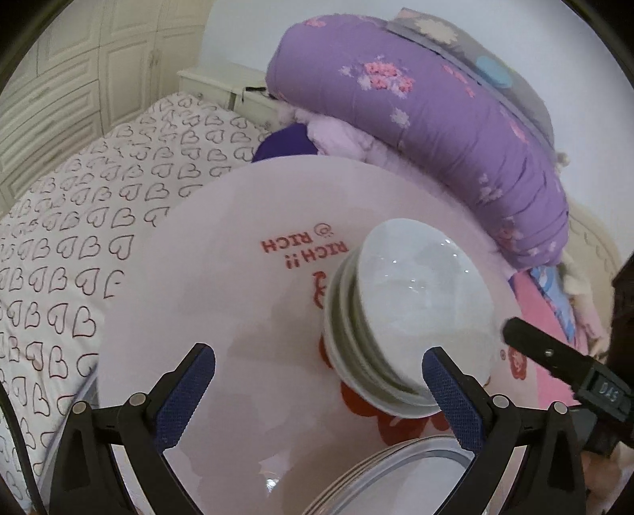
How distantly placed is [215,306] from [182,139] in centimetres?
93.1

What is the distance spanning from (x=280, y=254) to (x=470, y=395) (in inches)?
7.58

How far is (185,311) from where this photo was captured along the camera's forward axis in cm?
17.2

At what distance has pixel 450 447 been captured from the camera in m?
0.139

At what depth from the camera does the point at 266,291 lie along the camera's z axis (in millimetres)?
206

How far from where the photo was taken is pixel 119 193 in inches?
24.39

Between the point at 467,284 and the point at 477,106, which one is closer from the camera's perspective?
the point at 467,284

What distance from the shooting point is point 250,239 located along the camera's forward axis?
228 millimetres

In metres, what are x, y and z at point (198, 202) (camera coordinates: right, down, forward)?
(-0.116, -0.056, 0.229)

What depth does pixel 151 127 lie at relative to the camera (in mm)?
814

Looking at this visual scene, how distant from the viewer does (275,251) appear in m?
0.231

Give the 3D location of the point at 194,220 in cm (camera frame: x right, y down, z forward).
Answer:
(-11.4, -3.6, 21.8)

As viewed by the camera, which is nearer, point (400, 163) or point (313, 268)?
point (313, 268)

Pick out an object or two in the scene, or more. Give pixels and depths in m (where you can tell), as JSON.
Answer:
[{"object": "round desk", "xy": [220, 285], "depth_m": 0.195}, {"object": "heart-print bed", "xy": [76, 245]}, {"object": "rolled purple quilt", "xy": [436, 129], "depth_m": 0.454}]

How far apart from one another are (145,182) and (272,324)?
0.782m

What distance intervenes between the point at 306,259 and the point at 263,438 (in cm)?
15.9

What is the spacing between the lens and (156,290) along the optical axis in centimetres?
17.1

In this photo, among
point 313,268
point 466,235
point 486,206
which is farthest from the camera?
point 486,206
